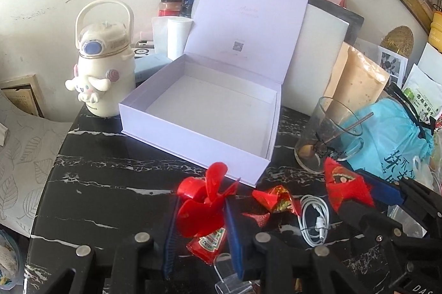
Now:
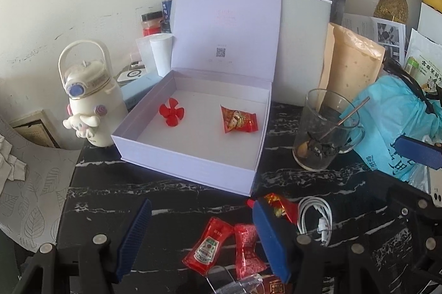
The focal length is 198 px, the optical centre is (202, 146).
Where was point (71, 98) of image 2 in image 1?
[83, 56]
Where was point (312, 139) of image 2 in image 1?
[319, 141]
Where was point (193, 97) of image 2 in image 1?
[199, 85]
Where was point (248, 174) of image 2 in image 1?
[262, 162]
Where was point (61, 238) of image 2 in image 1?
[43, 210]
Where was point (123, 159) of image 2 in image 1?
[124, 132]
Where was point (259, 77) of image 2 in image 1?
[270, 77]
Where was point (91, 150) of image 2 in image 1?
[87, 118]
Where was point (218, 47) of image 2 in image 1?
[236, 41]
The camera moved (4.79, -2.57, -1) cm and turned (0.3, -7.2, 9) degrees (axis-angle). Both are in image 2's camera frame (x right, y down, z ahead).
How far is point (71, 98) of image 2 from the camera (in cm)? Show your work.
Match in image 1: (83, 56)
Lens distortion: too large to triangulate
Estimated depth ≈ 25.4 cm
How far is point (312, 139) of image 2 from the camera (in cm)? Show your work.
Match in image 1: (319, 141)
Lens distortion: too large to triangulate
Estimated depth ≈ 24.0 cm
